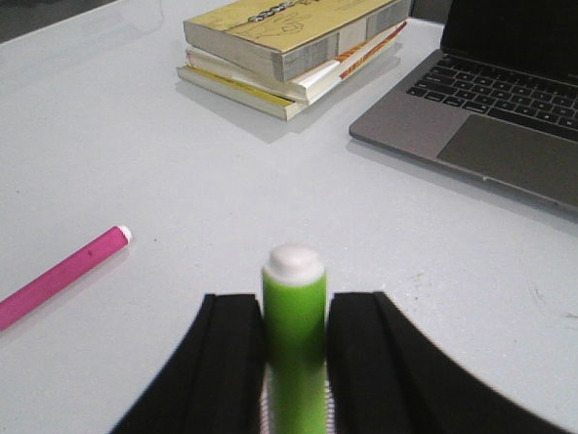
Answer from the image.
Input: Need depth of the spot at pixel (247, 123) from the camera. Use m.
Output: 0.462m
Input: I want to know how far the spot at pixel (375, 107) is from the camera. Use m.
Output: 0.462m
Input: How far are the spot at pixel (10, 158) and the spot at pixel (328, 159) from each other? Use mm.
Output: 280mm
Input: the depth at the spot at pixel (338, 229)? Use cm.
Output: 35.3cm
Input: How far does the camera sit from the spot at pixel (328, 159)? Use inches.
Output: 16.4in
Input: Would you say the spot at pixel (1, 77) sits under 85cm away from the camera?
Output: yep
